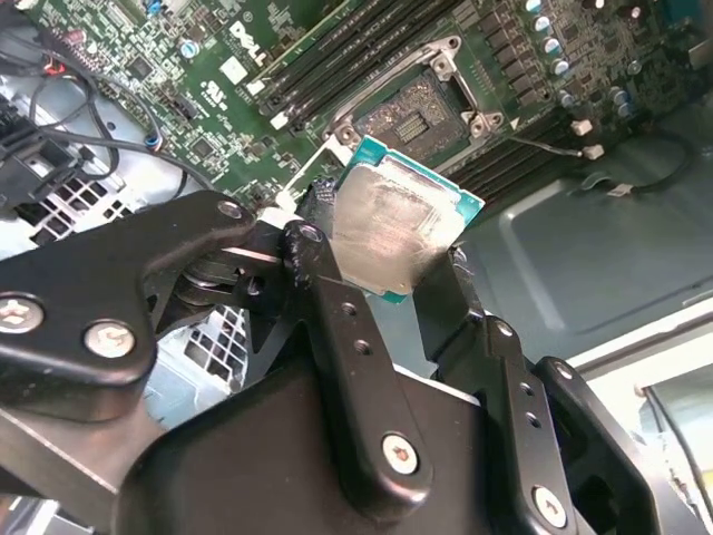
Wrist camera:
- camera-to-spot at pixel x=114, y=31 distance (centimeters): 25.8
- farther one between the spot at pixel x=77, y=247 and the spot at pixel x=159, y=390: spot at pixel x=159, y=390
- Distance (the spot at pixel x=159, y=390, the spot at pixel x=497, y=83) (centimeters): 31.1
